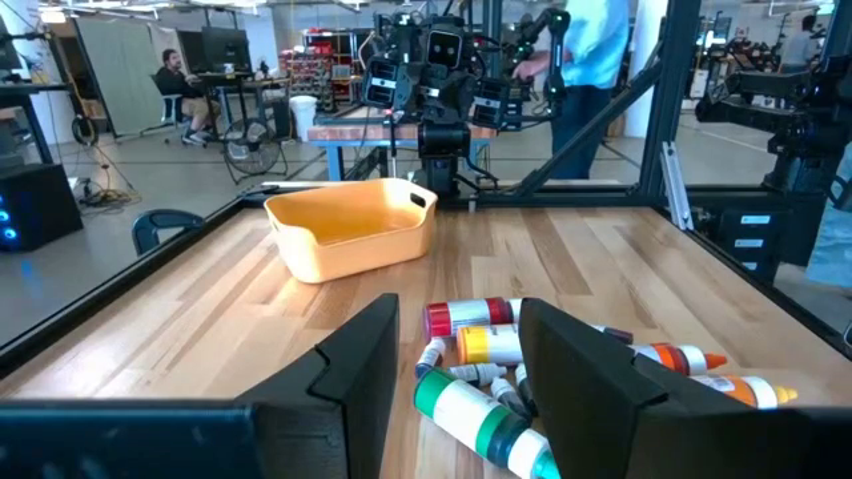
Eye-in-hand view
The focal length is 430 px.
### Is it true that the white label at 743,244 is closer to the camera than the yellow cap at 786,393?
no

### If the white label at 743,244 were moved to exactly where the orange-yellow bottle at 750,390 is, would it look smaller in the photo?
no

### If the image were rotated by four quarter turns, would the white label at 743,244 sit on the left or right?
right

### If a hand at the photo's centre reaches for the yellow cap at 786,393, does it go left or right?
right

### Splitting the photo down the middle, which half would be wrong to throw away if the white label at 743,244 is needed, right or left?
right

### Which way should the camera pan to push the orange-yellow bottle at 750,390 out of the frame as quickly as possible: left or right?
left

